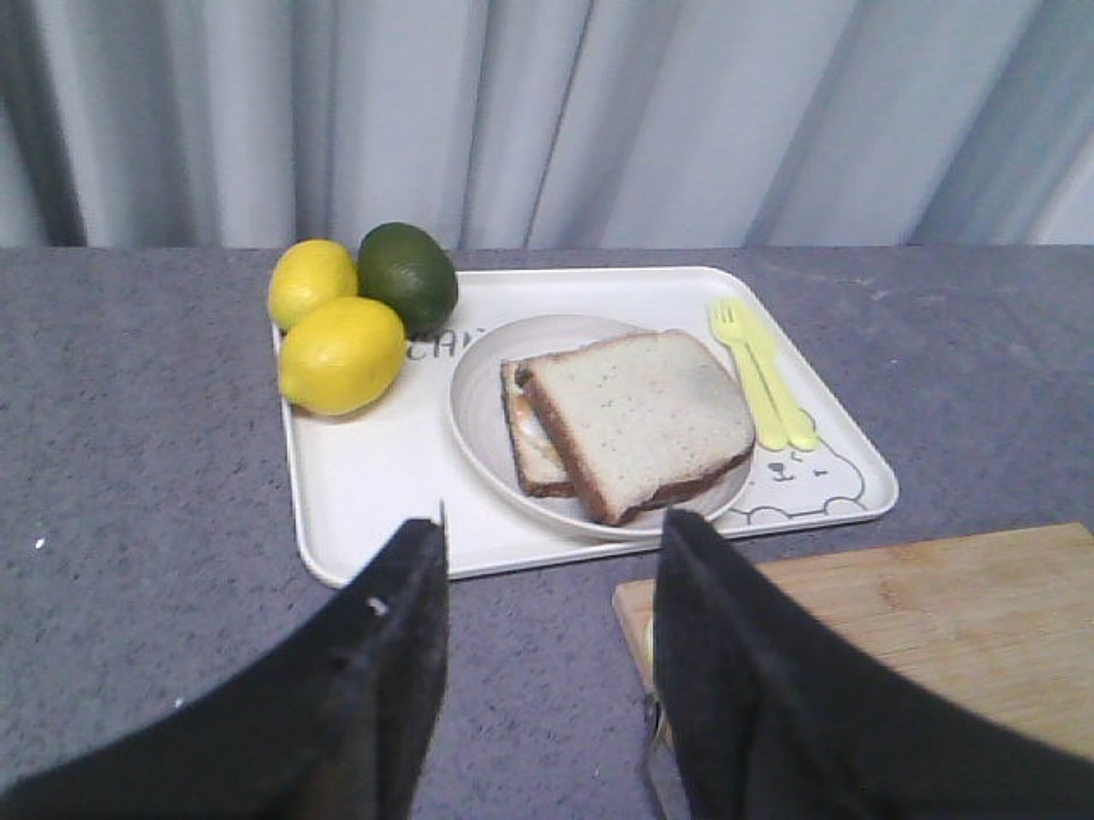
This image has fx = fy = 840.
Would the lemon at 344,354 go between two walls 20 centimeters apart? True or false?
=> true
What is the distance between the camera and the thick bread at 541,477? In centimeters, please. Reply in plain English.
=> The thick bread at 541,477 sits 48.3 centimeters from the camera.
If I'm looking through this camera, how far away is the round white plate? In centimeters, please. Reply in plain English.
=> From where the picture was taken, the round white plate is about 54.3 centimeters away.
